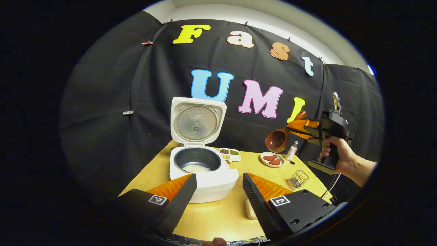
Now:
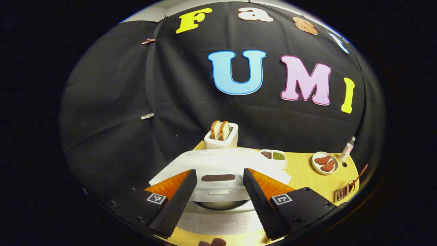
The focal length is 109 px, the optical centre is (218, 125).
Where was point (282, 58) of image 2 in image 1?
[245, 81]
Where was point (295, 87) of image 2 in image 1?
[249, 104]
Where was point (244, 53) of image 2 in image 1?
[218, 74]
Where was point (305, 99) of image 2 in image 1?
[256, 113]
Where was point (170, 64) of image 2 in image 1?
[158, 71]
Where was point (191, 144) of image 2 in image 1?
[162, 143]
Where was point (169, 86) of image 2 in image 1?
[152, 89]
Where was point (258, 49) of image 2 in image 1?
[229, 72]
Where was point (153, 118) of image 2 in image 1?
[132, 115]
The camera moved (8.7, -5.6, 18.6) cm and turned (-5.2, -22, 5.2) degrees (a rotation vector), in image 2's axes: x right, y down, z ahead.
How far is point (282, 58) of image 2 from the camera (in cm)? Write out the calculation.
Same point in image 1: (245, 81)
Lens distortion: too large to triangulate
Depth by eye ≈ 40.5 cm
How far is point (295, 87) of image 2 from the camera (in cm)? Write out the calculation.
Same point in image 1: (249, 104)
Lens distortion: too large to triangulate
Depth by eye ≈ 46.1 cm
